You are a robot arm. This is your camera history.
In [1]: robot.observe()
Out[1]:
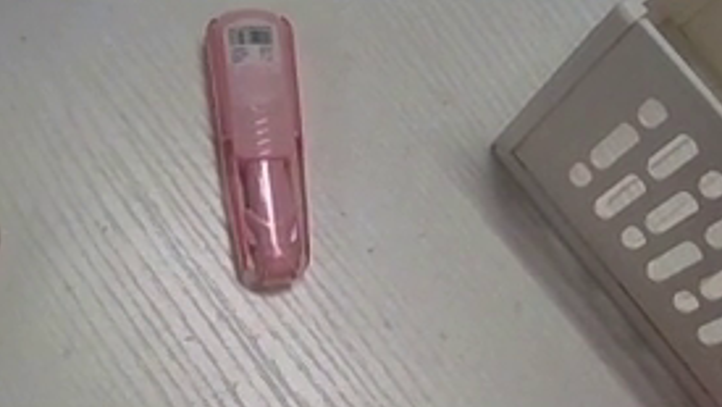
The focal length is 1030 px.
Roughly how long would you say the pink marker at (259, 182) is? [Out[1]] I make the pink marker at (259, 182) about 85 millimeters.
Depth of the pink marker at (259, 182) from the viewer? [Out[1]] That's 303 millimeters.
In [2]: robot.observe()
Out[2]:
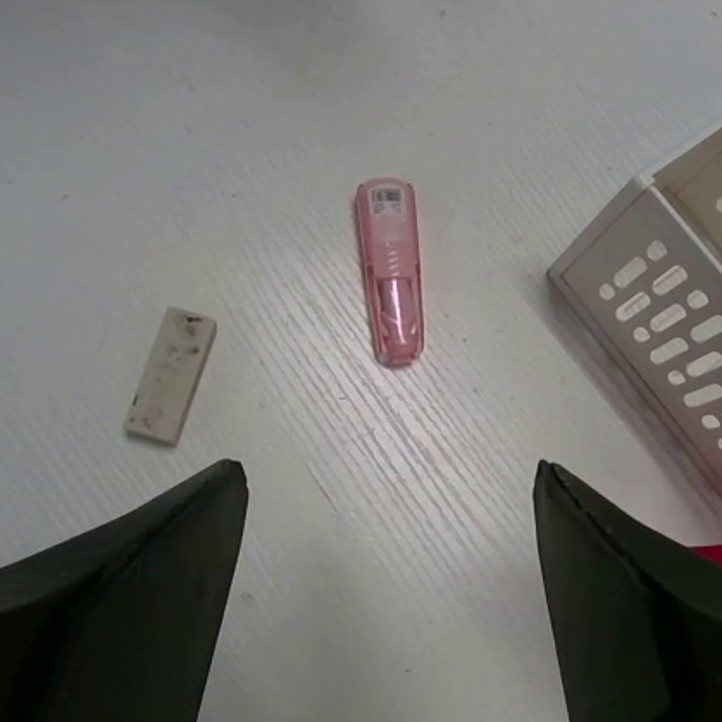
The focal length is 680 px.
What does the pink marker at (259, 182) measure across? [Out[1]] Approximately 26 millimeters.
